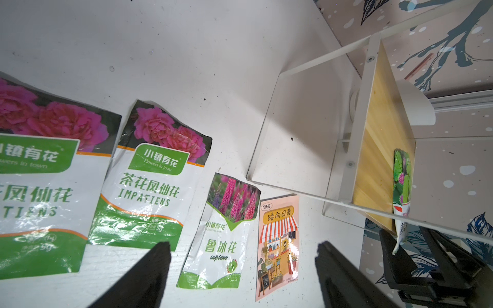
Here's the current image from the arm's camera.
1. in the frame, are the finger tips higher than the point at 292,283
Yes
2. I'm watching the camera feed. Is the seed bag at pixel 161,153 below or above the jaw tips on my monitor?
Above
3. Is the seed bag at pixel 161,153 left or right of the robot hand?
Left
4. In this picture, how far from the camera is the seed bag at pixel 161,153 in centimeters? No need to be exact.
21 centimeters
